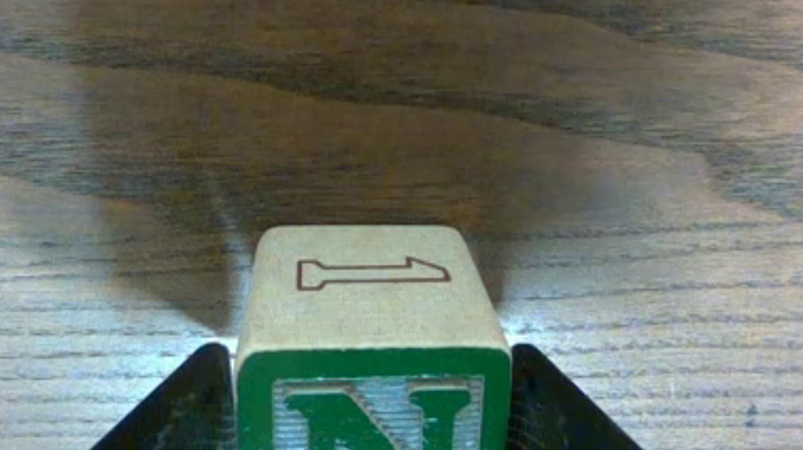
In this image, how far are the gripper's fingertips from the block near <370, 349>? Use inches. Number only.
1.0

